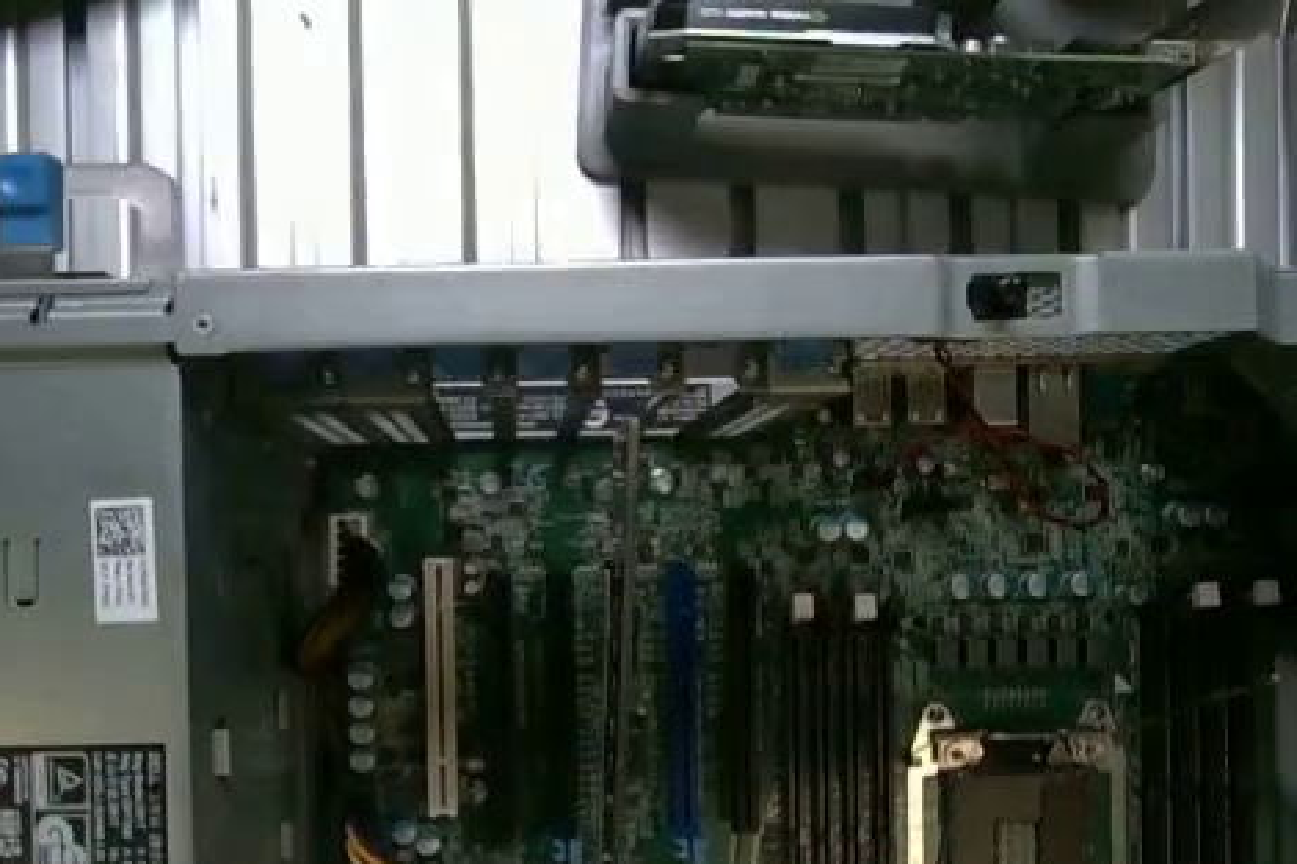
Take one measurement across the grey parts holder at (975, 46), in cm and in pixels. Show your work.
Physical size ≈ 20.1 cm
Edges: (583, 46), (1237, 46)
Apparent size = 1237 - 583 = 654 px
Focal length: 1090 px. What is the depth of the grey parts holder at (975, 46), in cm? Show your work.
Distance from the camera = focal length · physical size / apparent size = 1090 · 20.1 / 654 = 33.5 cm
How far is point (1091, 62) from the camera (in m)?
0.31
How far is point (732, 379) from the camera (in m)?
0.27
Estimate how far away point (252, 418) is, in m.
0.28
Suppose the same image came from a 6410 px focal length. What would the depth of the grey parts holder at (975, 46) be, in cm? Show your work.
Distance from the camera = focal length · physical size / apparent size = 6410 · 20.1 / 654 = 197.0 cm
